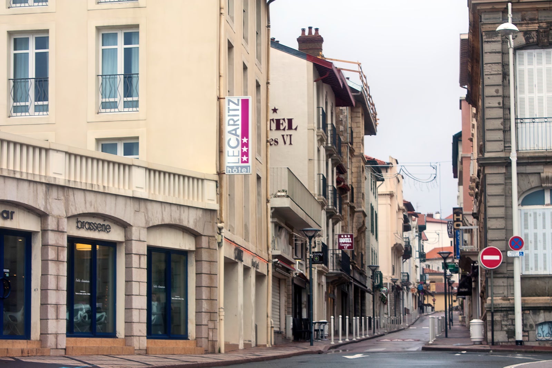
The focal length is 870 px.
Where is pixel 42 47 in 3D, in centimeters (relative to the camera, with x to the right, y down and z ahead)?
(-637, -374, 2384)

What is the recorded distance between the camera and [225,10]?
23.2 meters

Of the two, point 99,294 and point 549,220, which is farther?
point 549,220

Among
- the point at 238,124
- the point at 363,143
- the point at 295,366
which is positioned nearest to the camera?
the point at 295,366

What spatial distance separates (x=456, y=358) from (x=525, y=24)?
37.9 feet

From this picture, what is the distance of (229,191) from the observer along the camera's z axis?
24.5 m

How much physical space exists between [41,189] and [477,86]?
2205cm

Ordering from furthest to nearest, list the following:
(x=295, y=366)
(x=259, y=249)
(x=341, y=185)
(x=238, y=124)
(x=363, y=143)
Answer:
(x=363, y=143)
(x=341, y=185)
(x=259, y=249)
(x=238, y=124)
(x=295, y=366)

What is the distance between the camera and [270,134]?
39.4 meters

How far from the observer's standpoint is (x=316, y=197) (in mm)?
41062

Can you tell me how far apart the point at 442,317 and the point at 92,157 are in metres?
29.5

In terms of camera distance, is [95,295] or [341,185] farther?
[341,185]

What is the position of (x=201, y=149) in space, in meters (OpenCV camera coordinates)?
(-1.92, -0.90, 22.55)

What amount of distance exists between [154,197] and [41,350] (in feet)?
15.4

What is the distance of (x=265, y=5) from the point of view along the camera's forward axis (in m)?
30.4

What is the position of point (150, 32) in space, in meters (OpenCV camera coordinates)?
(-3.35, -4.04, 23.28)

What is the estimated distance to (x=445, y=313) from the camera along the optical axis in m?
38.3

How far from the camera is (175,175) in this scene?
2083cm

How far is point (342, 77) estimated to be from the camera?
45.4m

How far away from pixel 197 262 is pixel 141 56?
19.5 ft

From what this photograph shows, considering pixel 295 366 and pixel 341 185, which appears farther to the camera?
pixel 341 185

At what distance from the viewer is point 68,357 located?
52.9 feet

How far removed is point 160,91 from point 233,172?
2994 mm
